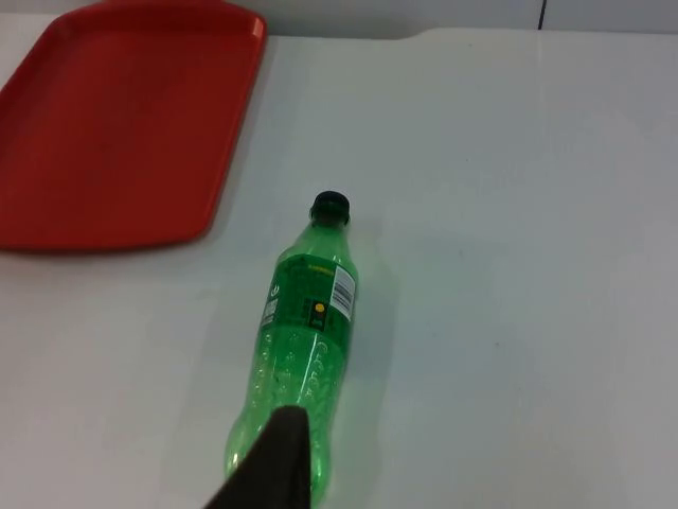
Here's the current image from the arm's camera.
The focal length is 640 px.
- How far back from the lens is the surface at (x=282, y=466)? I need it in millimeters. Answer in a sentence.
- From the lens, the surface at (x=282, y=466) is about 89 millimeters away.
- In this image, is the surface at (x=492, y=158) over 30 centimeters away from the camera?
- Yes
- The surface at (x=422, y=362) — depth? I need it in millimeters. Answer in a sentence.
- The surface at (x=422, y=362) appears at a camera distance of 451 millimeters.
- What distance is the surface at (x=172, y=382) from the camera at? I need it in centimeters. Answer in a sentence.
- The camera sees the surface at (x=172, y=382) at a depth of 45.2 centimeters.
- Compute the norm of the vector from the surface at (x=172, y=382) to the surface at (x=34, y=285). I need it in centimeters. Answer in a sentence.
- Going straight from the surface at (x=172, y=382) to the surface at (x=34, y=285) covers 15.5 centimeters.
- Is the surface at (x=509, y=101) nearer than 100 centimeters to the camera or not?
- Yes
